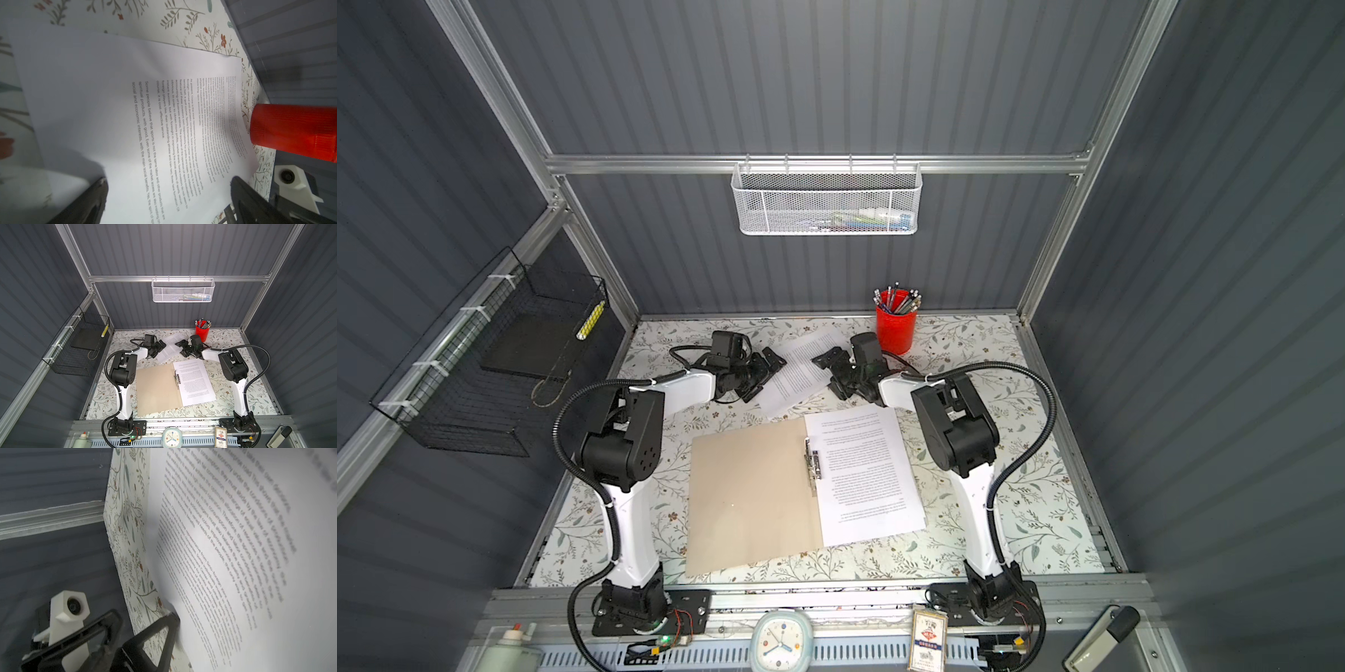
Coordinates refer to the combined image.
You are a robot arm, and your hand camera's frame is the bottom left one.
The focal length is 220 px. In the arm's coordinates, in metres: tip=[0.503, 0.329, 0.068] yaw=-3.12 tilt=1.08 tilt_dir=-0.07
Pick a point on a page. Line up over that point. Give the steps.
Page: pixel (332, 551)
Going straight down, the gripper lands at: (275, 621)
Offset right in the picture ≈ 0.020 m
Offset up in the picture ≈ 0.047 m
Picture right, in the arm's axes = (cos(yaw), sin(yaw)) = (cos(-3.12), sin(-3.12)) = (-1.000, -0.022)
Picture up, in the arm's axes = (-sin(yaw), cos(yaw)) = (0.022, -1.000)
Move = offset right × picture right + offset up × picture up = 0.020 × (-1.000, -0.022) + 0.047 × (0.022, -1.000) = (-0.019, -0.047) m
Target = tip + move = (0.503, 0.329) + (-0.019, -0.047) = (0.484, 0.282) m
Length of the move = √((-0.019)² + (-0.047)²) = 0.051 m
Already lined up (within 0.02 m)? 0.051 ≥ 0.02, so no
